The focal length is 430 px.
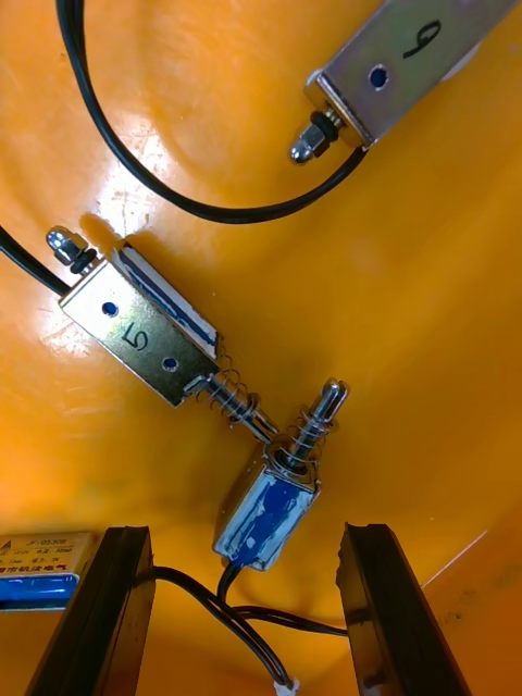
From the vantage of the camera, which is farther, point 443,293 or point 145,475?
point 145,475

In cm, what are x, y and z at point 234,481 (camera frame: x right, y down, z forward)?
(-0.4, 3.8, 11.2)

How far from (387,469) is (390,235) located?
0.060m

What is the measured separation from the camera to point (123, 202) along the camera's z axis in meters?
0.084

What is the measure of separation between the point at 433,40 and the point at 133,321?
64mm

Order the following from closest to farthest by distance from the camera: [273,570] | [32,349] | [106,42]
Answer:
[106,42] → [32,349] → [273,570]

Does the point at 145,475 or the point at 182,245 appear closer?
the point at 182,245

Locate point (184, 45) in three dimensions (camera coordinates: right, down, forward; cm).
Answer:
(-1.1, -5.0, 7.3)

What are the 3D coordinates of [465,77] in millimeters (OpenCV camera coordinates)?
(38, -46, 74)

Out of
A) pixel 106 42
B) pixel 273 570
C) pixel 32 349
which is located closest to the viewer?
pixel 106 42

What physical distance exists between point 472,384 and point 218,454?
6.4cm

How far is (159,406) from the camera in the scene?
10.3cm

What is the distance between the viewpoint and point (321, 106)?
0.230ft

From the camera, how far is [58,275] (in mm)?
90

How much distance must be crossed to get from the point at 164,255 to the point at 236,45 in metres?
0.040

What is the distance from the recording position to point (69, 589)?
113mm

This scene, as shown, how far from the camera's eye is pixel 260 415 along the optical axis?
9.8 centimetres

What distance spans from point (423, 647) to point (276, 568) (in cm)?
6.3

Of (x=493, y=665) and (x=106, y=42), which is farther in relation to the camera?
(x=493, y=665)

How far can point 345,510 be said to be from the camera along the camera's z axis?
11.6 centimetres

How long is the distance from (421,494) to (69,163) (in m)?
0.114

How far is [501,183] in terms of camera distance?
8.1cm

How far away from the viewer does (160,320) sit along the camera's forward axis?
0.078 m
